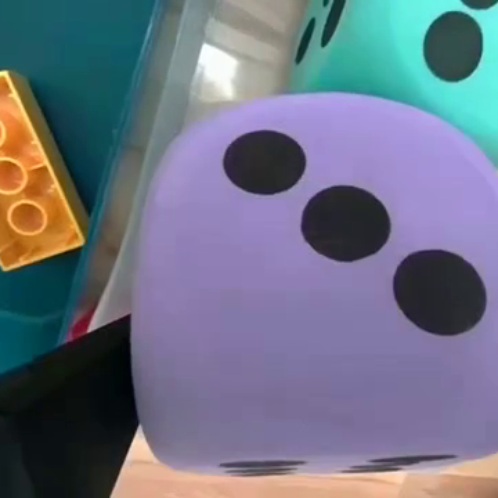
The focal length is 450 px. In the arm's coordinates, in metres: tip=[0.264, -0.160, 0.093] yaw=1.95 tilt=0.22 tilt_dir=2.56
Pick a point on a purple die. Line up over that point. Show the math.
Purple die: at (331, 282)
Going straight down, the gripper lands at: (330, 326)
Offset right in the image ≈ -0.009 m
Offset up in the image ≈ 0.021 m
Image right, in the arm's axes = (cos(yaw), sin(yaw)) = (cos(1.95), sin(1.95)) = (-0.370, 0.929)
Image up, in the arm's axes = (-sin(yaw), cos(yaw)) = (-0.929, -0.370)
Move = offset right * image right + offset up * image up = -0.009 * (-0.370, 0.929) + 0.021 * (-0.929, -0.370) = (-0.016, -0.016) m
Goal = tip + move = (0.264, -0.160) + (-0.016, -0.016) = (0.248, -0.176) m
Distance to move = sqrt((-0.016)^2 + (-0.016)^2) = 0.023 m
Already lined up (within 0.02 m)? 0.023 >= 0.02, so no
